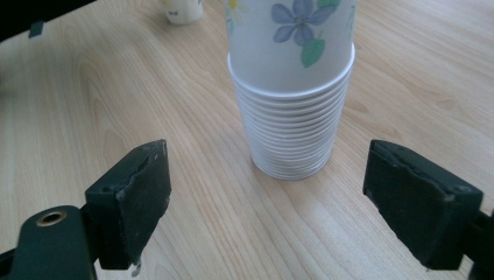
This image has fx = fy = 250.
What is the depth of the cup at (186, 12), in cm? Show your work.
True size ≈ 5.0 cm
Edge pixels: (166, 12), (202, 12)
Size in pixels = 202 - 166 = 36 px
Distance from the camera = focal length * true size / size in pixels = 250 * 5.0 / 36 = 34.7 cm
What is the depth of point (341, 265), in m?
0.172
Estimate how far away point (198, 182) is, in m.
0.223
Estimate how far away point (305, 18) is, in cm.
10.2
